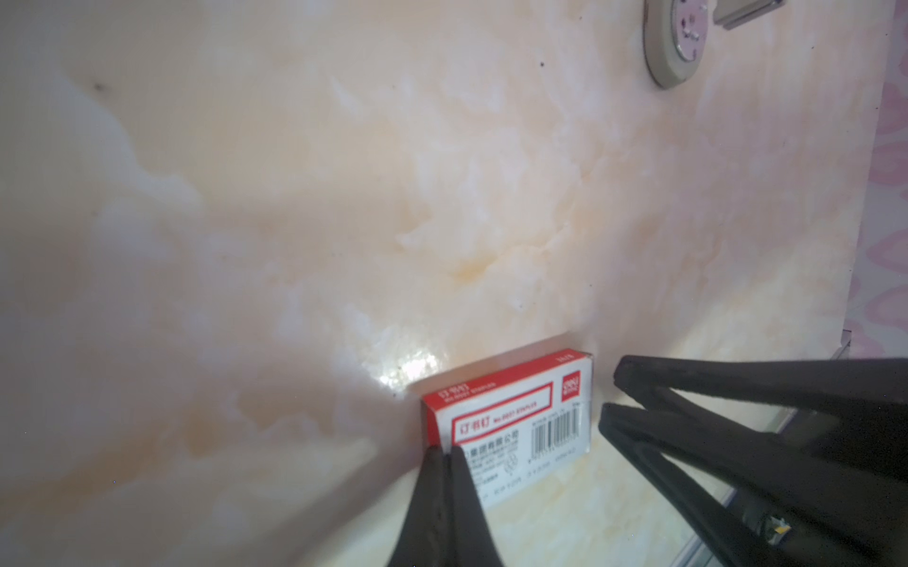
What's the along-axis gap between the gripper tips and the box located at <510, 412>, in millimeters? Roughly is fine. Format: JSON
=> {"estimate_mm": 14}
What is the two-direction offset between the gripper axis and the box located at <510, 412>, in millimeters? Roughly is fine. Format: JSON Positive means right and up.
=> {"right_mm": 24, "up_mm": 5}
